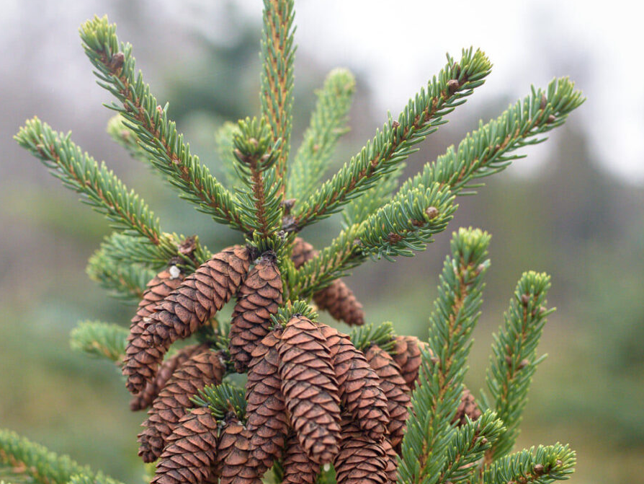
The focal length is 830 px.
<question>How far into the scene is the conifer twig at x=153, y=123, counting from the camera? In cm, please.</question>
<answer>29.9 cm.</answer>
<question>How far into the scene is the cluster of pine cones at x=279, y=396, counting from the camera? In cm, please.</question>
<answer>28.5 cm.</answer>
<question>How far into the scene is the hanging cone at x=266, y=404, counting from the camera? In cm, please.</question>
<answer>28.3 cm.</answer>
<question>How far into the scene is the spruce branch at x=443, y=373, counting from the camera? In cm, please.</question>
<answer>28.6 cm.</answer>
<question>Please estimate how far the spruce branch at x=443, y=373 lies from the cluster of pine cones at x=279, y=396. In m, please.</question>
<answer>0.057 m.</answer>
